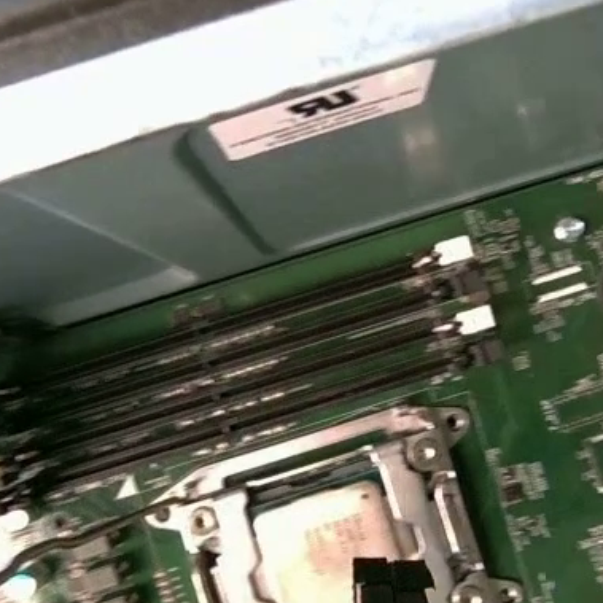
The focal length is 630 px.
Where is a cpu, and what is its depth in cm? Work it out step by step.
Position in the image: (330, 548)
Opposite edges: (258, 583), (393, 535)
Size in pixels = √((393 − 258)² + (583 − 535)²) = 143 px
Physical size ≈ 4.3 cm
Distance = focal length × physical size / size in pixels = 630 × 4.3 / 143 = 18.9 cm
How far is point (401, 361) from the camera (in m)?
0.193
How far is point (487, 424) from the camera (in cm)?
19.5
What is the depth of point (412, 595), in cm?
12.8
